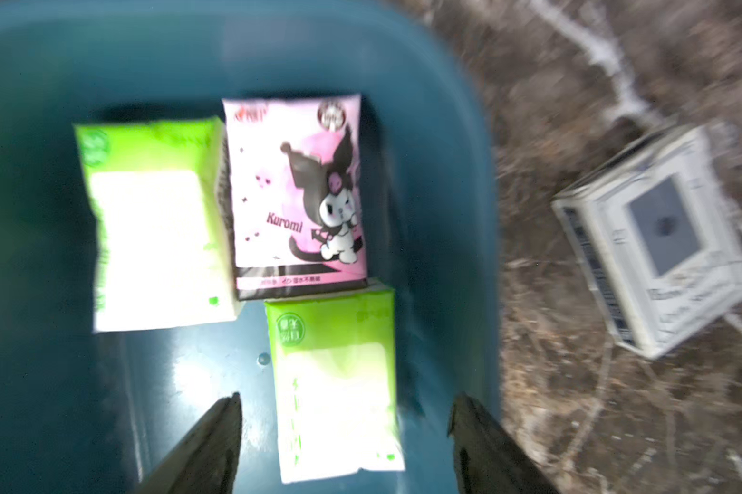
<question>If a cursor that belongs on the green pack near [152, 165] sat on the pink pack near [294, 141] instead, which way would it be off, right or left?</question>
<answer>Right.</answer>
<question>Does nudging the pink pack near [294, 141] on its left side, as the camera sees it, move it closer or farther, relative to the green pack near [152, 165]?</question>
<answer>Farther.</answer>
